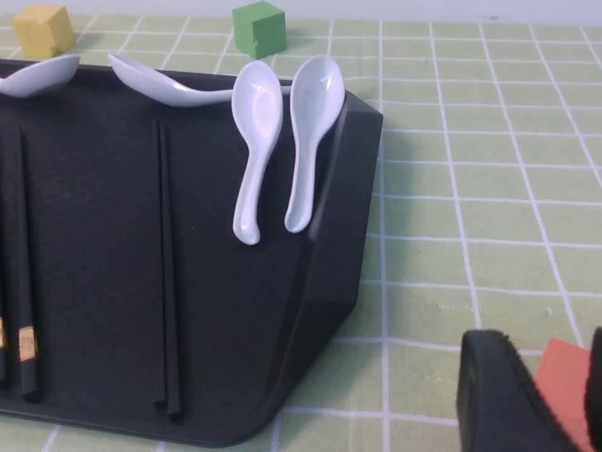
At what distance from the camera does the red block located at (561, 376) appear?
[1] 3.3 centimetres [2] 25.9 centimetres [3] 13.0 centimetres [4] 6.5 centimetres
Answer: 2
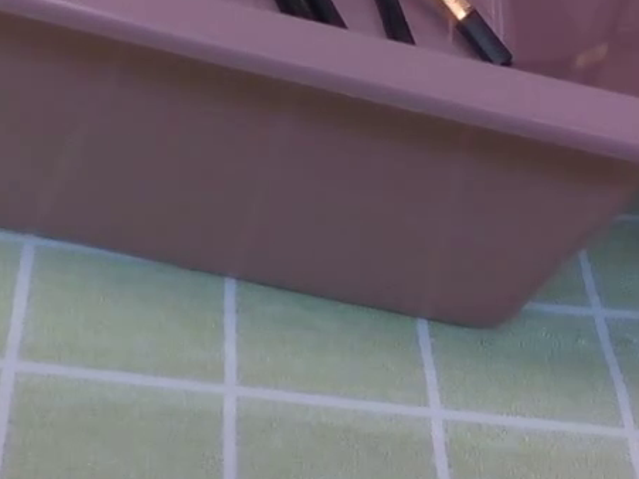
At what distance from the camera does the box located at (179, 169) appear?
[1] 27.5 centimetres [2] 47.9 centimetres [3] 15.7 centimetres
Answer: 1
